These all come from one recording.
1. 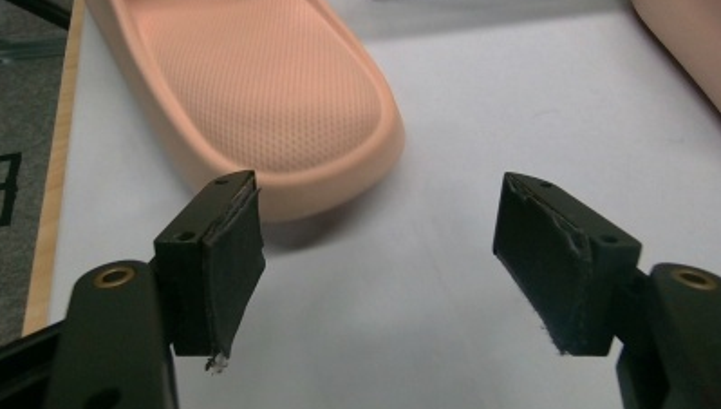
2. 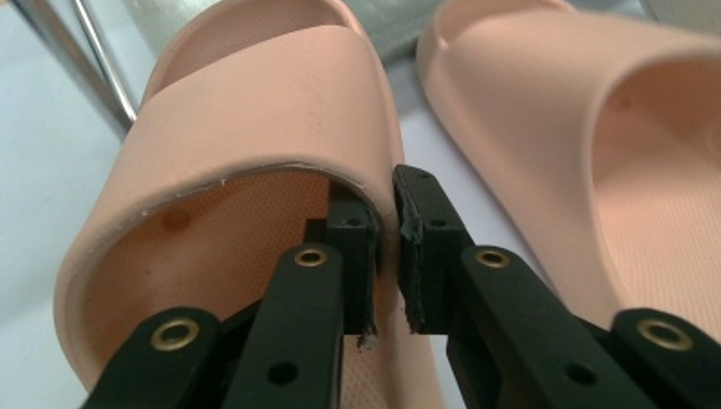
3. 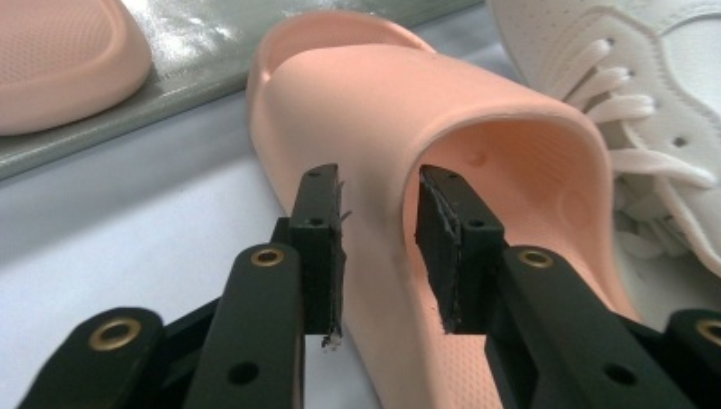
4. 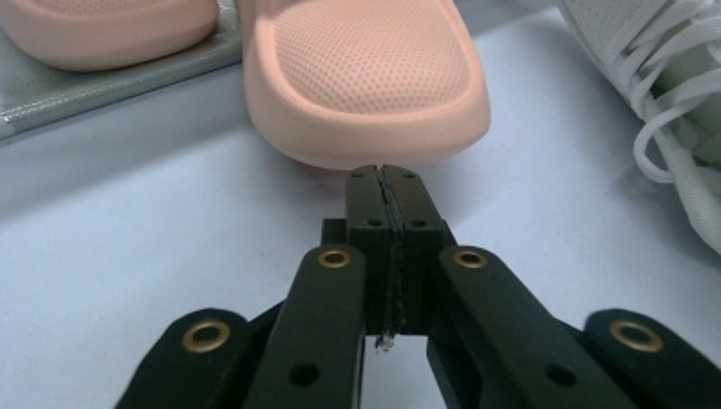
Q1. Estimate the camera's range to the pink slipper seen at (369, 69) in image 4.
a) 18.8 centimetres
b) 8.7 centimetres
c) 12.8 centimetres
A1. c) 12.8 centimetres

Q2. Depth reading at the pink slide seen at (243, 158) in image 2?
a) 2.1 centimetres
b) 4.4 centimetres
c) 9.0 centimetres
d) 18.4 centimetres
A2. c) 9.0 centimetres

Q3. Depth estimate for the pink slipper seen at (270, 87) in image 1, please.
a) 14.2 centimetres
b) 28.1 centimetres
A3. a) 14.2 centimetres

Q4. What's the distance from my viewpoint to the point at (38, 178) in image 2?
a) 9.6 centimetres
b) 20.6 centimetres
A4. b) 20.6 centimetres

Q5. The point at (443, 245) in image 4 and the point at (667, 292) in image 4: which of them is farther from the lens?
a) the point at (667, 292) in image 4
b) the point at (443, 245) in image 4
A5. a) the point at (667, 292) in image 4

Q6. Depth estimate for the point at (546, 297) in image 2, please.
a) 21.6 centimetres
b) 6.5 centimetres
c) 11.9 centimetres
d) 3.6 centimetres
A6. b) 6.5 centimetres

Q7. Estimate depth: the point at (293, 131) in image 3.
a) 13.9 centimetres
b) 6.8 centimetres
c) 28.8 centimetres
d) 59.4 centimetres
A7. a) 13.9 centimetres

